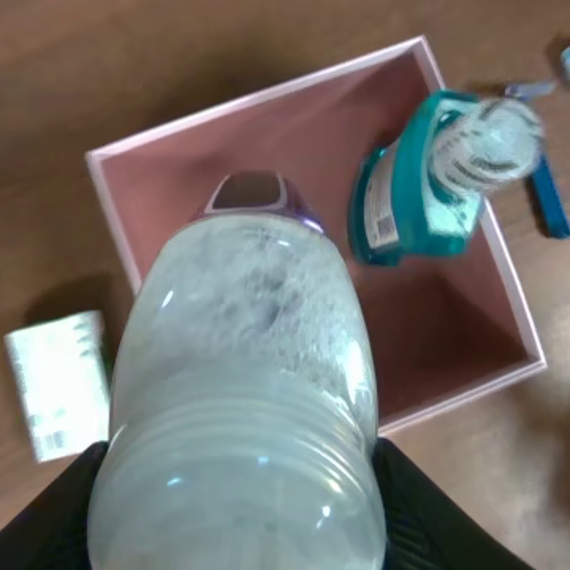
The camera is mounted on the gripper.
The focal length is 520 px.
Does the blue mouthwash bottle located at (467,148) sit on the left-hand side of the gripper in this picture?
No.
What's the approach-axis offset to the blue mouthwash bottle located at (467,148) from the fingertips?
12.9 cm in the pointing direction.
